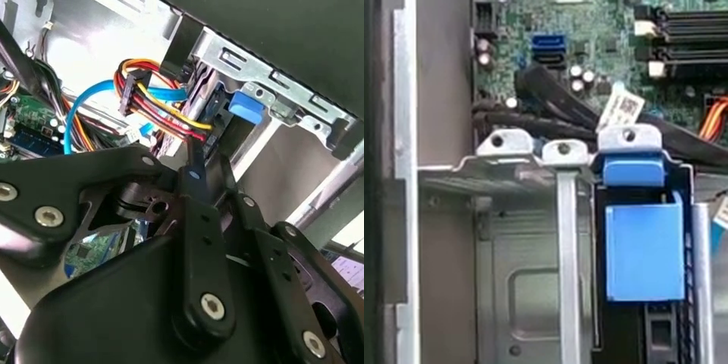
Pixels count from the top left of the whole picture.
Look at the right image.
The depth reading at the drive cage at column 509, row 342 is 0.326 m.
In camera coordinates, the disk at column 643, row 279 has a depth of 0.167 m.
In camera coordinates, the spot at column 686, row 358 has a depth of 0.172 m.
